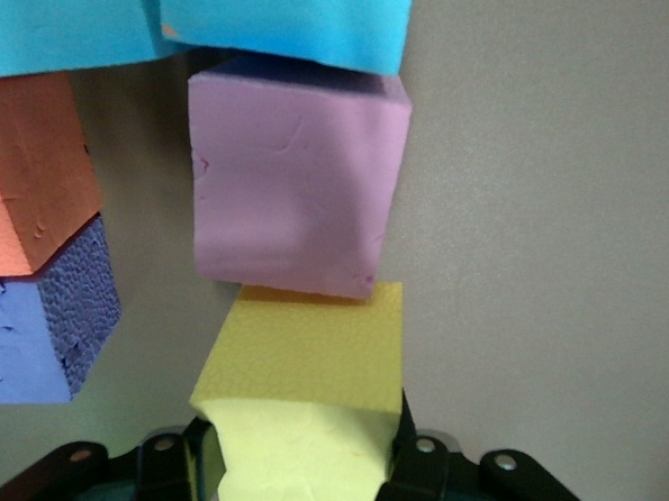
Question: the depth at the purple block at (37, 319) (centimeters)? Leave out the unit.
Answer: 15.7

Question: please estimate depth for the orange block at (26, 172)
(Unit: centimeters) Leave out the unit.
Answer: 14.4

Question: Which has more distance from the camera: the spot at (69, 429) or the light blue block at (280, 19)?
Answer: spot at (69, 429)

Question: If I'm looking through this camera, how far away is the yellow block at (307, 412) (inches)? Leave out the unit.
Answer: 4.8

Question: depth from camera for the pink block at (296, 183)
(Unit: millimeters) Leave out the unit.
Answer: 127

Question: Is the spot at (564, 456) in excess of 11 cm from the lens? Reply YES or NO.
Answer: YES

